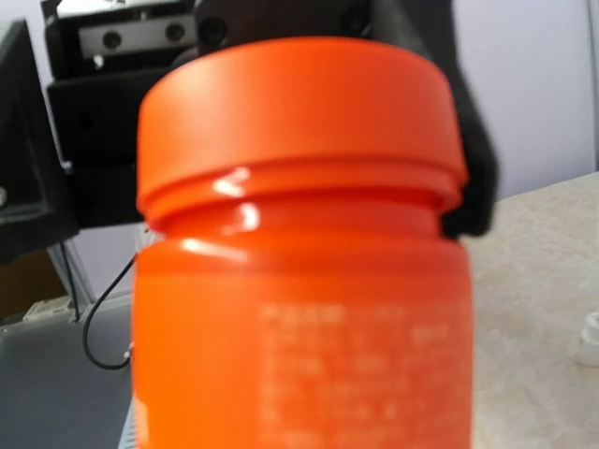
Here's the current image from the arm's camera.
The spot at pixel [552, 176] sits 85.0 centimeters from the camera.
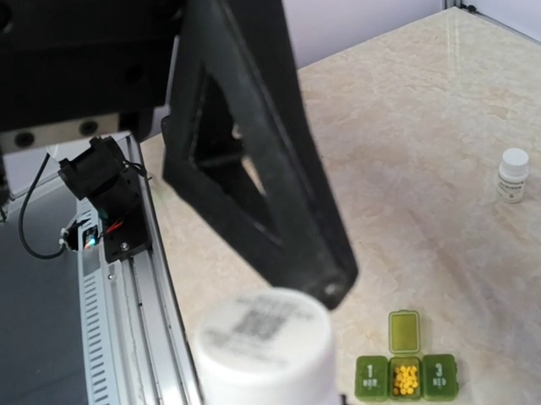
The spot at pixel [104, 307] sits 52.7 centimeters from the camera.
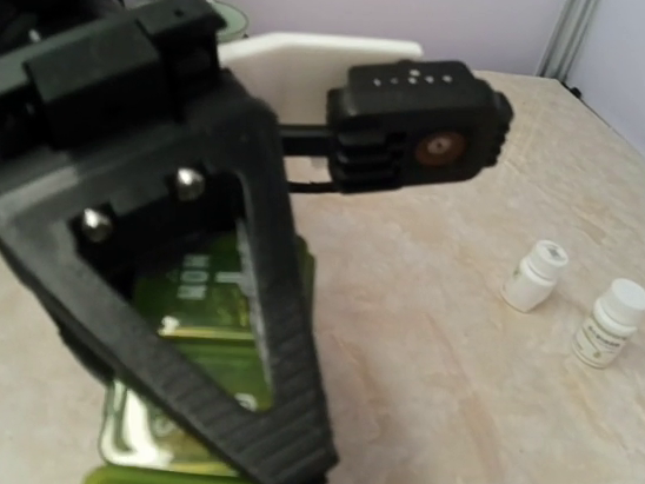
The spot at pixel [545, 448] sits 33.8 centimeters from the camera.
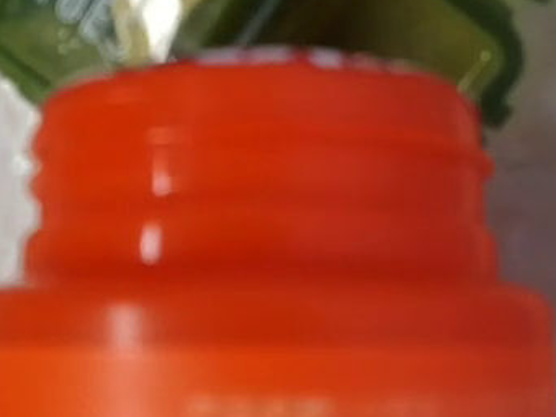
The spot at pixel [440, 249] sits 6.2 centimeters from the camera.
